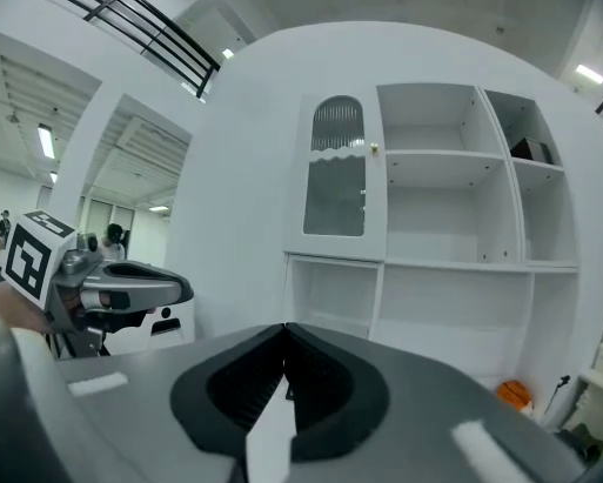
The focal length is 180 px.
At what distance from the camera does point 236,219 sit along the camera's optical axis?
1.053 metres

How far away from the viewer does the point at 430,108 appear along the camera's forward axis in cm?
56.6

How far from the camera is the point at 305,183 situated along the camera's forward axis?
1.925 ft

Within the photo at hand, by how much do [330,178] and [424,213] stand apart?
442 mm

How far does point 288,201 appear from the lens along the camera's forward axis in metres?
0.602

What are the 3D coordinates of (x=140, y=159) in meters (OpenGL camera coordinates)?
(-2.719, 1.419, -2.173)

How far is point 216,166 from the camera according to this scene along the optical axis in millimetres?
1225

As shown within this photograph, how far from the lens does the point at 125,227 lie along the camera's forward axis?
427.6 centimetres

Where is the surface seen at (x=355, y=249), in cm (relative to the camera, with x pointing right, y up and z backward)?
(15.5, -2.4, -49.9)

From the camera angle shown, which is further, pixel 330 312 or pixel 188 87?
pixel 188 87

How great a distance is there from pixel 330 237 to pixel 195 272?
42.92 inches

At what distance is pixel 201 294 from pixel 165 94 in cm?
193.5

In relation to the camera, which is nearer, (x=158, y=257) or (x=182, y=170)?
(x=182, y=170)

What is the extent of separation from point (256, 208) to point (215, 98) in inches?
62.77

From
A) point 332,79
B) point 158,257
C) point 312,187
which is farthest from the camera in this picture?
point 158,257

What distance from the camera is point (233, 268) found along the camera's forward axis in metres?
1.012

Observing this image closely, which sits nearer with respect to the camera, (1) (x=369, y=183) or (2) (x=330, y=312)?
(1) (x=369, y=183)

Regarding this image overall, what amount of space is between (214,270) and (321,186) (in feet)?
2.949

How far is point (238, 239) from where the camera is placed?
102.7 cm

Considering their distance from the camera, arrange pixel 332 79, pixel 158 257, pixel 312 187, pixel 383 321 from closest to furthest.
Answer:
pixel 312 187
pixel 383 321
pixel 332 79
pixel 158 257

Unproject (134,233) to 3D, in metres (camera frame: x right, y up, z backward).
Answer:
(-5.556, 0.273, -4.502)

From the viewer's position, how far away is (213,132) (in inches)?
53.05

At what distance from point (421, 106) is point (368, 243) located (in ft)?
2.192
